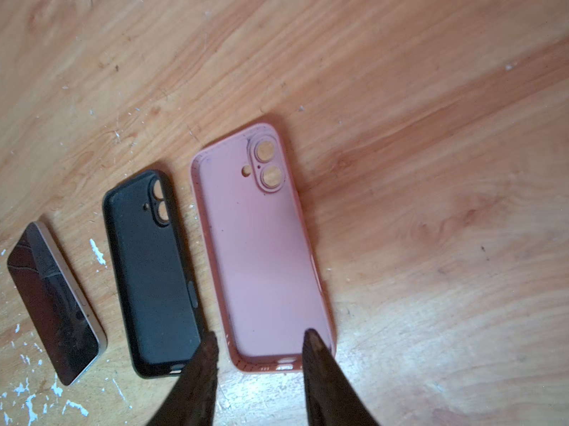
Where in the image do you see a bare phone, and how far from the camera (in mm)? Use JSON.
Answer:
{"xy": [53, 306], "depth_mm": 214}

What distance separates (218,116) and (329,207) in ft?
0.340

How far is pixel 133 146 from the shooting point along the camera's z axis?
0.198 metres

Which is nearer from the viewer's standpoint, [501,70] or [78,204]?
[501,70]

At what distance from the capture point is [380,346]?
0.148m

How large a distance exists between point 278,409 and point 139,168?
20.5cm

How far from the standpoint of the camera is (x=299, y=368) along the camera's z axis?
0.517 ft

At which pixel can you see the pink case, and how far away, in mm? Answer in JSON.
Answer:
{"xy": [260, 240], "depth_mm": 167}

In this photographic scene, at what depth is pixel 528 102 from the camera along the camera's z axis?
13.0cm

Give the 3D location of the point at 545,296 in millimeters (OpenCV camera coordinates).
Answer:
(125, 37, 129)

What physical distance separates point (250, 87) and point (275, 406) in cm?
20.8

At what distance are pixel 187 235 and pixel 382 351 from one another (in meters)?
0.151

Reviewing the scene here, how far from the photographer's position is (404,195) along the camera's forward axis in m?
0.144

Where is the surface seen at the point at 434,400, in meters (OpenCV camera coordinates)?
(0.081, 0.095, 0.141)

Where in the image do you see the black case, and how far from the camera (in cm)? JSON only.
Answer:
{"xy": [153, 258], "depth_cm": 18.8}

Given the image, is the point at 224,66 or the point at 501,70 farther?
the point at 224,66

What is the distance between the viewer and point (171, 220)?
176 mm

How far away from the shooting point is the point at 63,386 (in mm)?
223

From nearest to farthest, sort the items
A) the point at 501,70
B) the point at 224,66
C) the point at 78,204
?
1. the point at 501,70
2. the point at 224,66
3. the point at 78,204

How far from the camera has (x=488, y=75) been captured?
13.4 cm
